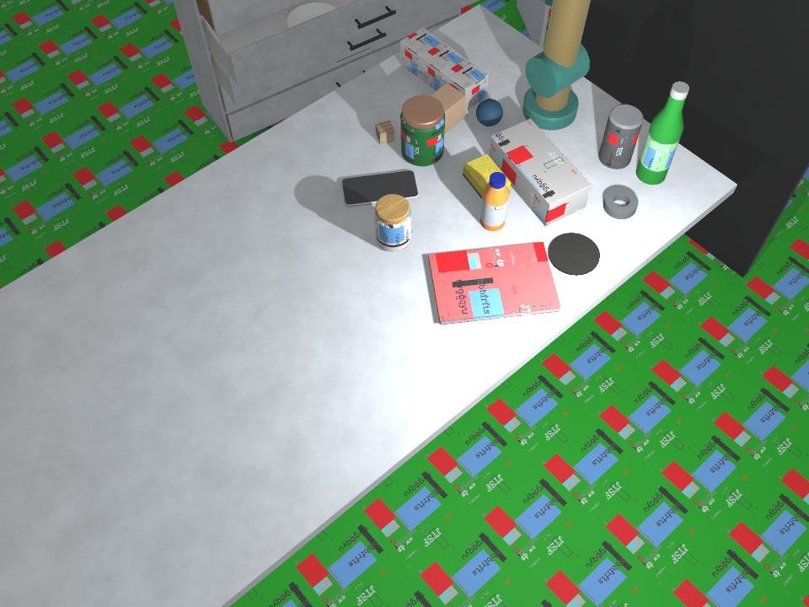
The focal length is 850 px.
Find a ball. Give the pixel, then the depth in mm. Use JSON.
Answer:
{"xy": [489, 112], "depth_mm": 1750}

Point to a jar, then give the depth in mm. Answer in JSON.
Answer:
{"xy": [393, 222], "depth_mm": 1542}

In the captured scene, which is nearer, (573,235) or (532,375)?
(573,235)

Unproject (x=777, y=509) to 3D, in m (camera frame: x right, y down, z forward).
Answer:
(0.882, 0.488, 2.005)

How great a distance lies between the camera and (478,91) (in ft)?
5.915

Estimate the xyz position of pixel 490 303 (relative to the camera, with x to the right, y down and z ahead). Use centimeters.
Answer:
(15.7, 0.1, 153.7)

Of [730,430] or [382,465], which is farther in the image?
[730,430]

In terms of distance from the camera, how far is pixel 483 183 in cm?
166.6

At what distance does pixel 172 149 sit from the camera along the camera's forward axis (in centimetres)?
265.1

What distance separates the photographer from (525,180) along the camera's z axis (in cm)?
163.8

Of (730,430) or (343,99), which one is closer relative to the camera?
(343,99)

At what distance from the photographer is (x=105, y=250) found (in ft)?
5.337

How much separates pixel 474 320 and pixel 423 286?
119 millimetres

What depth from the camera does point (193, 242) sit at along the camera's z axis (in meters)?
1.635

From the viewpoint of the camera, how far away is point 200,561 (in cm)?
130.2

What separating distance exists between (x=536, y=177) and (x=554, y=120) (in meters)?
0.198

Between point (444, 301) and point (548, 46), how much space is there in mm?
548

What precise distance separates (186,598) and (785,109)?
163.1 centimetres

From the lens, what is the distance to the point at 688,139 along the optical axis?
7.300 feet
